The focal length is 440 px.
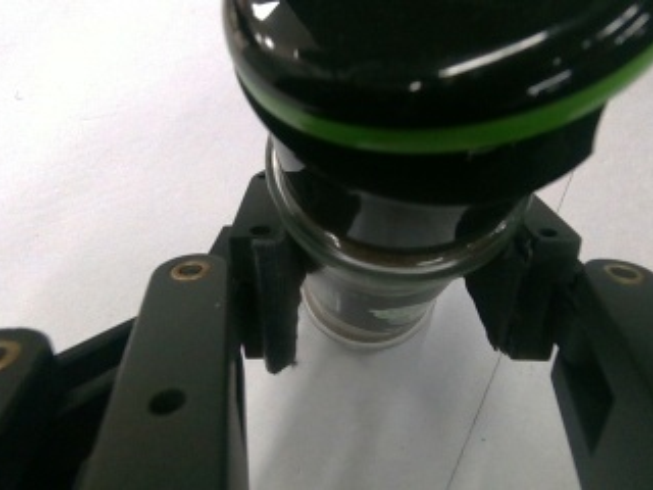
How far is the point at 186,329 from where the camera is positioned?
0.060m

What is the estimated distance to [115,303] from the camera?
14.3 centimetres

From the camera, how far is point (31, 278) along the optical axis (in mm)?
147

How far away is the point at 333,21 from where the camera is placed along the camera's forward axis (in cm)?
4.0

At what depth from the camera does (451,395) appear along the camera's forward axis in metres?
0.129

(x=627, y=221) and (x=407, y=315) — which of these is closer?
(x=407, y=315)

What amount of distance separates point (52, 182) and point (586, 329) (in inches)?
6.61

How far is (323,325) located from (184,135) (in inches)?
3.53

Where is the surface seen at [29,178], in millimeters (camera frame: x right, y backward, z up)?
(-103, -160, 23)

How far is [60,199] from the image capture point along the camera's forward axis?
15.7cm

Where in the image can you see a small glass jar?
(370, 292)

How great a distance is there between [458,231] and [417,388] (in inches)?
3.20

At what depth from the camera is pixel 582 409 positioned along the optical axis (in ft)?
0.216

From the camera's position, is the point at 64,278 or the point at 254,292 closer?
the point at 254,292

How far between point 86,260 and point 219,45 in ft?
0.319

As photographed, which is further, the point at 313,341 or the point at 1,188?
the point at 1,188

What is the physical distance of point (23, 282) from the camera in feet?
0.479

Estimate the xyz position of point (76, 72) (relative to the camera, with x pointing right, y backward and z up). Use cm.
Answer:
(-9.6, -17.6, 6.7)
